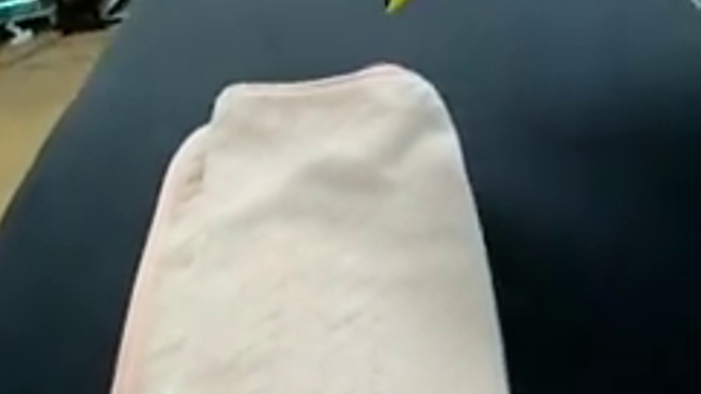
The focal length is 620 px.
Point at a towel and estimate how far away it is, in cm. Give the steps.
Location: (322, 311)
Edge pixels: (124, 324), (498, 320)
Span in the image = sqrt((498 - 124)^2 + (324 - 320)^2) = 374 px
Physical span ≈ 21.9 cm
Depth = focal length * physical span / span in the image = 620 * 21.9 / 374 = 36.3 cm
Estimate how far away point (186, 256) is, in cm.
40.4
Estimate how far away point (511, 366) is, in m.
0.319
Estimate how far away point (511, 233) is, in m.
0.382
